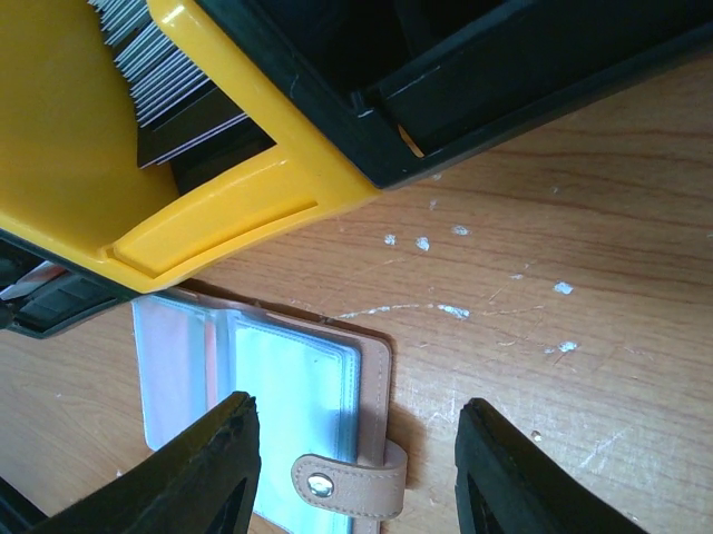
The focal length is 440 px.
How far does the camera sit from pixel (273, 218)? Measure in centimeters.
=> Its depth is about 13.0 cm.
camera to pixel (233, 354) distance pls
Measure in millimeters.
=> Around 194 mm.
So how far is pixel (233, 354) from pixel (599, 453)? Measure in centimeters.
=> About 14.4 cm.
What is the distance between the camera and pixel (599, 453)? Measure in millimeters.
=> Its depth is about 129 mm.
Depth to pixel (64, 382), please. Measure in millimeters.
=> Pixel (64, 382) sits about 317 mm away.
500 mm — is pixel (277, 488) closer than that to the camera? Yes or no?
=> yes
